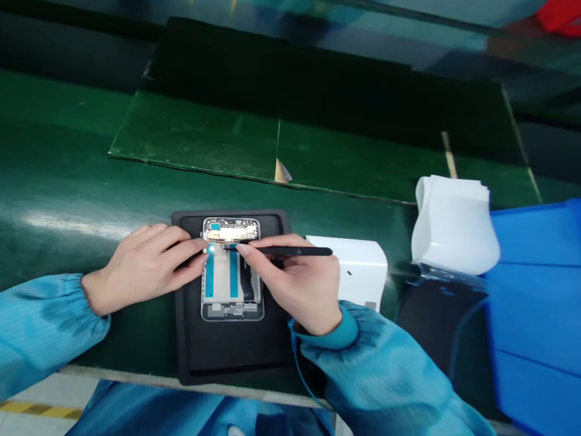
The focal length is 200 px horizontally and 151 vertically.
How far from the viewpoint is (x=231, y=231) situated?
25.8cm

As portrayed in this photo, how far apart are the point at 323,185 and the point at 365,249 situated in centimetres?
13.0

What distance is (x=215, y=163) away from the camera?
274 millimetres

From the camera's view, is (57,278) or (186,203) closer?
(57,278)

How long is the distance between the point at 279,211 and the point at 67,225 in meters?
0.284

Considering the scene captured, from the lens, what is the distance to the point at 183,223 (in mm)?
231

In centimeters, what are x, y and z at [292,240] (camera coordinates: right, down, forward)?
(0.1, 3.0, 22.7)

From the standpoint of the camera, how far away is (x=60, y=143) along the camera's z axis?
0.175 m

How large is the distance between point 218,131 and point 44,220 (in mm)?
301

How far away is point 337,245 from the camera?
33.6cm

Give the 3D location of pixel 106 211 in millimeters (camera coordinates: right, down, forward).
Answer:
(-226, -11, 191)

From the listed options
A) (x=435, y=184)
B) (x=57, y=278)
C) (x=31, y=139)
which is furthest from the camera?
(x=435, y=184)

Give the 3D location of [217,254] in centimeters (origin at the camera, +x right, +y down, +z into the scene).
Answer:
(-8.5, 6.3, 24.4)

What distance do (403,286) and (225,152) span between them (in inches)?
14.17

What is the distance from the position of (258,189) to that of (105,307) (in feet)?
0.891

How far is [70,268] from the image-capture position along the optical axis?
0.160m

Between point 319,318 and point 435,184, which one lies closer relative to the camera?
point 319,318

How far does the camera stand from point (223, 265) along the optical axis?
0.809ft

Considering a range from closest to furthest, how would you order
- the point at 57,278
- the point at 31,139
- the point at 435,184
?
1. the point at 57,278
2. the point at 31,139
3. the point at 435,184

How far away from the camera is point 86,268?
0.560ft

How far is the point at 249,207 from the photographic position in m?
0.297

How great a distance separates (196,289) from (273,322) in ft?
0.340

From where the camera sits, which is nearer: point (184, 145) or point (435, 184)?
point (184, 145)
